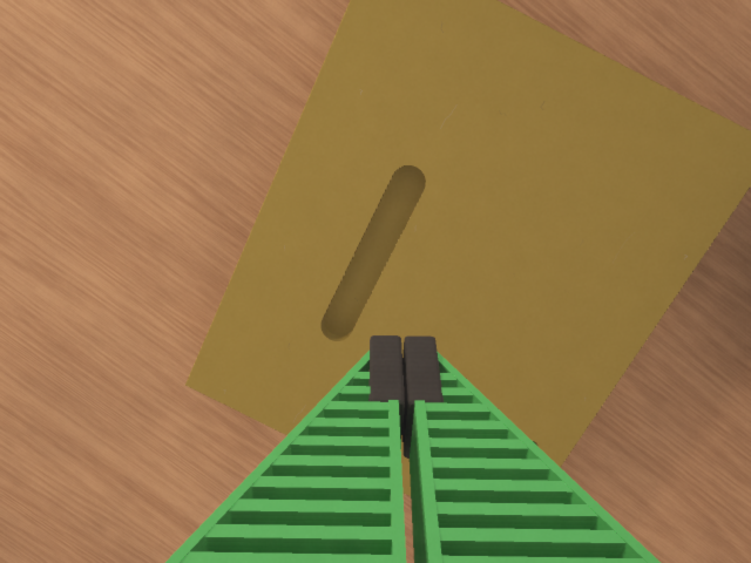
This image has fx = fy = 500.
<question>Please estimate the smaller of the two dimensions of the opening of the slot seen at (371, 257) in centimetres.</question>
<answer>1.5</answer>
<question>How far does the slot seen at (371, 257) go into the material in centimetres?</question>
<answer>0.8</answer>
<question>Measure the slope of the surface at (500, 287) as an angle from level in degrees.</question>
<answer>0</answer>
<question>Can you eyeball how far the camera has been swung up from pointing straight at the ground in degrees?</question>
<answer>14</answer>
